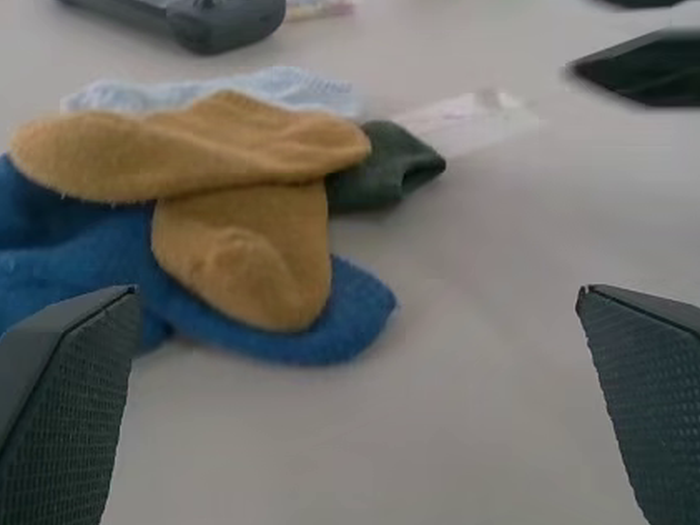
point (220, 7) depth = 18.0 in
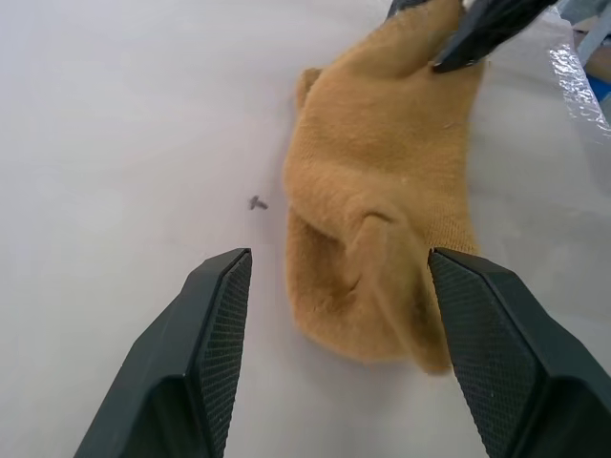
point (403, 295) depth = 3.9 in
